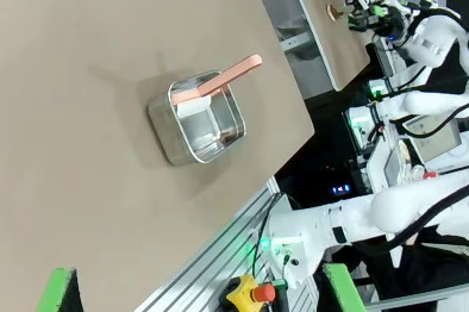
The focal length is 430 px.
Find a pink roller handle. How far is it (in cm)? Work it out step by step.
Position in the image: (246, 64)
Edges: (172, 103), (261, 60)
Span in pixels = √((261 − 172)² + (103 − 60)²) = 99 px
Real span ≈ 14.3 cm
Distance = focal length × real span / span in pixels = 430 × 14.3 / 99 = 62.1 cm
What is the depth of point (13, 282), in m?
0.403
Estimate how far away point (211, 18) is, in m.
0.884
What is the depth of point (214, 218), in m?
0.707
